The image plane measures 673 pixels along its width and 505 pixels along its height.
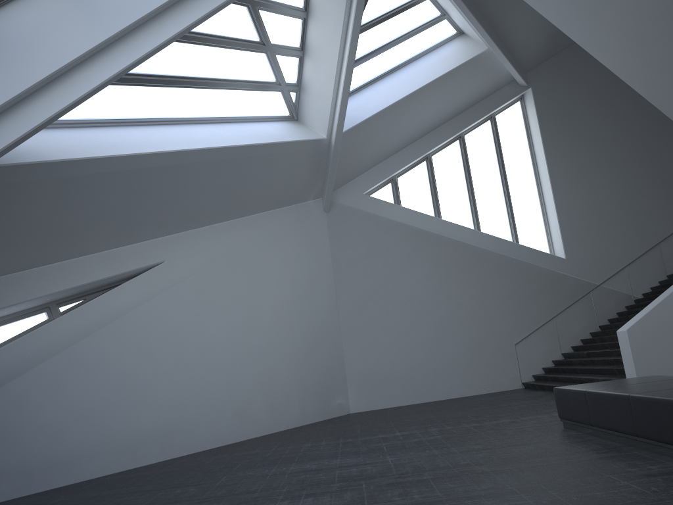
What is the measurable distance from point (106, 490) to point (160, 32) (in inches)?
253

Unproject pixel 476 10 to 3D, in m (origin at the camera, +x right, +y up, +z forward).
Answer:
(3.66, 6.35, 15.27)

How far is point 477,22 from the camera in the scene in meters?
15.3

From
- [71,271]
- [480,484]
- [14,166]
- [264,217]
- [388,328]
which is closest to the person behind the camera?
[480,484]

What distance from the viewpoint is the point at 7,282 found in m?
8.91

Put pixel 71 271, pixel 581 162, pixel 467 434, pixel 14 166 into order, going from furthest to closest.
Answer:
pixel 581 162 → pixel 71 271 → pixel 467 434 → pixel 14 166

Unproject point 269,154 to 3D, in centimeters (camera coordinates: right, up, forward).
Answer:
(-151, 221, 1310)

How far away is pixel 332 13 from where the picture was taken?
41.7 feet

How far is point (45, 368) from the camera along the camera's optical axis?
346 inches

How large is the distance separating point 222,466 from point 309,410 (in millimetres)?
5527

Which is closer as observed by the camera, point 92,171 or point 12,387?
point 12,387

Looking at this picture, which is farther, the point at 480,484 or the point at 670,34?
the point at 670,34

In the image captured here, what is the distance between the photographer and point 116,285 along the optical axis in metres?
10.9

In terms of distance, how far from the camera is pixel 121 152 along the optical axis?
959 centimetres

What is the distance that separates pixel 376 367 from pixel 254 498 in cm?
1012

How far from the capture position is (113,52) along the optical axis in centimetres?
812

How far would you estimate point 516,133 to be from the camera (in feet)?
64.5

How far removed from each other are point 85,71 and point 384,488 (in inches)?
257

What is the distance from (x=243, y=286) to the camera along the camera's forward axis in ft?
42.6

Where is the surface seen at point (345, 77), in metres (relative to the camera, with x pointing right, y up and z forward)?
(0.20, 4.03, 13.42)

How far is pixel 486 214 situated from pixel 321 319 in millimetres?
6876

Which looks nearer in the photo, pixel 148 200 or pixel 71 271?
pixel 71 271

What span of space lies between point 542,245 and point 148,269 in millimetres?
12848
